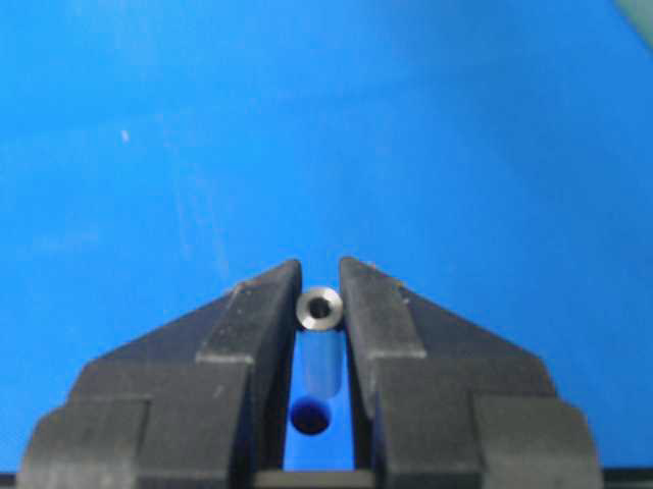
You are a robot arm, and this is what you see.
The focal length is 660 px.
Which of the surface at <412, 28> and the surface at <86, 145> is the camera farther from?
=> the surface at <412, 28>
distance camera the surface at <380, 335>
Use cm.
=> 10.7 centimetres
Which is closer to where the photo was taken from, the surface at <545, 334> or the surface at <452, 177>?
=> the surface at <545, 334>
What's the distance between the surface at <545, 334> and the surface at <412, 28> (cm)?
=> 20.3 centimetres
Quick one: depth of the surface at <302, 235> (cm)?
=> 30.1 centimetres
